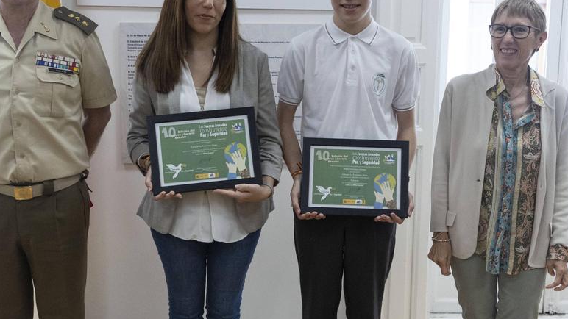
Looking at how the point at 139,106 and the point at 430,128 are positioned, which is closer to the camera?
the point at 139,106

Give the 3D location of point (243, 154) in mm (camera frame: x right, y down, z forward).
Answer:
(-124, -15, 2012)

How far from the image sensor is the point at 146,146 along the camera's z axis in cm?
207

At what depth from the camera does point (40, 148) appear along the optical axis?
2031 millimetres

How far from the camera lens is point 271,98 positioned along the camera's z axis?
83.0 inches

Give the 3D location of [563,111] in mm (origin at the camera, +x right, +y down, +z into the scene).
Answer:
(848, -147, 1991)

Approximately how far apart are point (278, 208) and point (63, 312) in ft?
3.58

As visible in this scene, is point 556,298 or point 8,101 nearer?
point 8,101

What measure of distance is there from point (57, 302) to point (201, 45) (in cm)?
97

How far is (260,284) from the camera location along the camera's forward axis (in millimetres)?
3018

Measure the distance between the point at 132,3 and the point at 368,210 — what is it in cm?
142

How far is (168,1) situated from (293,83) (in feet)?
1.55

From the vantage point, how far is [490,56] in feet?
10.4

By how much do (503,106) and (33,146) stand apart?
4.79 ft

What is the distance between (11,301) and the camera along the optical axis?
2119mm

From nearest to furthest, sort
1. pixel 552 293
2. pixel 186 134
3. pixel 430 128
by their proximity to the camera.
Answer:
pixel 186 134 → pixel 430 128 → pixel 552 293

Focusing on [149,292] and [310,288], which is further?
[149,292]

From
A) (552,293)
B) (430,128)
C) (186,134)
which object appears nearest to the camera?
(186,134)

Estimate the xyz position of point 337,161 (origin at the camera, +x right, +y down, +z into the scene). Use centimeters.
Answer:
(17, 1, 202)

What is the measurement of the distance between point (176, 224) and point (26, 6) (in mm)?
836

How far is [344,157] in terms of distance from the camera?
2.02 metres

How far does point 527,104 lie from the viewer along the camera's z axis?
1.99 metres

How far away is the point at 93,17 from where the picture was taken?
2767mm
